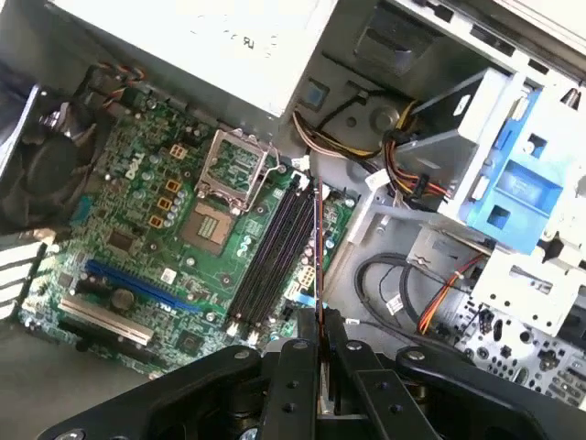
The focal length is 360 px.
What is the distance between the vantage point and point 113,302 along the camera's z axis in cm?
33.6

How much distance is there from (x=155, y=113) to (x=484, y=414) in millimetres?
331

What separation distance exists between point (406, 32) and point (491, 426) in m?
0.189

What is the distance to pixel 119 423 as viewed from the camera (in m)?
0.077

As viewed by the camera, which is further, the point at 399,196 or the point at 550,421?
the point at 399,196

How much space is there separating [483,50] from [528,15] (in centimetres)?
2.4

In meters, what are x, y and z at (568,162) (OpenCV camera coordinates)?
(0.151, -0.034, 0.197)

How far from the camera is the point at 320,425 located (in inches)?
3.26

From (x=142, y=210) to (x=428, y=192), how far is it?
0.266 m

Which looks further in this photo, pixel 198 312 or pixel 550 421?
pixel 198 312

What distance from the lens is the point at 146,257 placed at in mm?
340

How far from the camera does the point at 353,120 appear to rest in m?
0.350

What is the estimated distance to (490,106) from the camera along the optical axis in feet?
0.661

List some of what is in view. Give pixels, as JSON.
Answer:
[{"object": "ram", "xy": [319, 242]}]

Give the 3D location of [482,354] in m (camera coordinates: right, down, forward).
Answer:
(0.167, 0.115, 0.317)

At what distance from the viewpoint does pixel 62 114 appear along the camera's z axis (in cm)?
21.7

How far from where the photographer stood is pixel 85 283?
332 mm

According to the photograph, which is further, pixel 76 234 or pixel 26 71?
pixel 76 234
